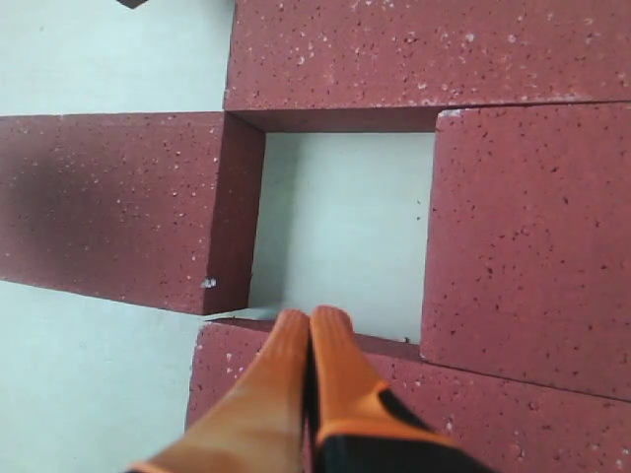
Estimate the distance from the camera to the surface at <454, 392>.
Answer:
about 21.6 centimeters
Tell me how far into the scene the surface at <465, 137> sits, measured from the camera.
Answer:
about 22.6 centimeters
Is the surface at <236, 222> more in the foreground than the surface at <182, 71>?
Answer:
yes
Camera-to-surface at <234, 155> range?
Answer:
about 29.3 centimeters
